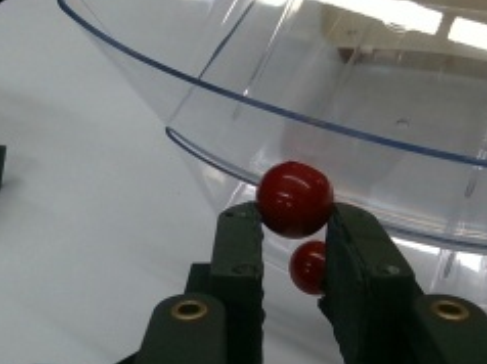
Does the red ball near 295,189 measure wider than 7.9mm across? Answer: Yes.
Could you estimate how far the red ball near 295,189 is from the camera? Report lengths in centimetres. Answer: 10.3cm.
